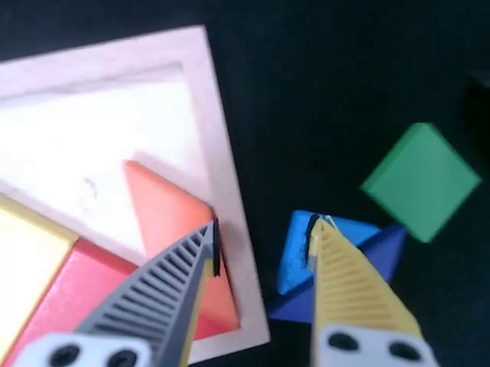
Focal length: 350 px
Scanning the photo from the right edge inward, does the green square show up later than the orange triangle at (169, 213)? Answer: No.
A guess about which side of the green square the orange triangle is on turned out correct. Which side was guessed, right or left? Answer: Left.
